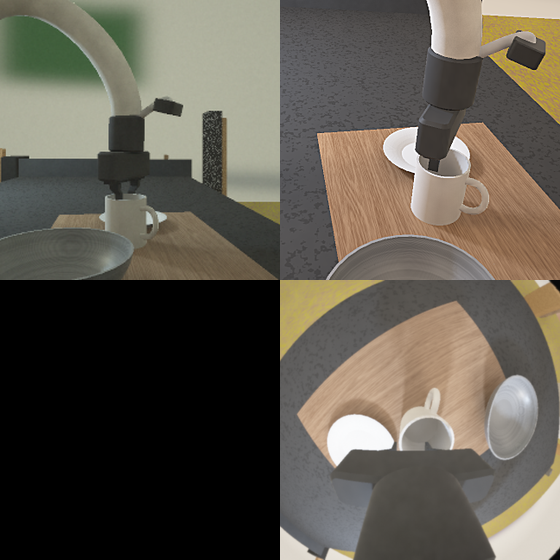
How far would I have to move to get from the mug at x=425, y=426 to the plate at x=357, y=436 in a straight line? 14.1 cm
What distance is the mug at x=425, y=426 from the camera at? 24.4 cm
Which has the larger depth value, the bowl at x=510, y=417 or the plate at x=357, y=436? the bowl
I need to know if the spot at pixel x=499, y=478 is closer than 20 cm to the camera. nope
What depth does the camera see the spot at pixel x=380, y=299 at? 17.2 cm
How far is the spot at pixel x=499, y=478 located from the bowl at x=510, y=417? 20.4 cm
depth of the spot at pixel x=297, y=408 19.8 cm
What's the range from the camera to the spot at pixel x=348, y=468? 8.3 cm
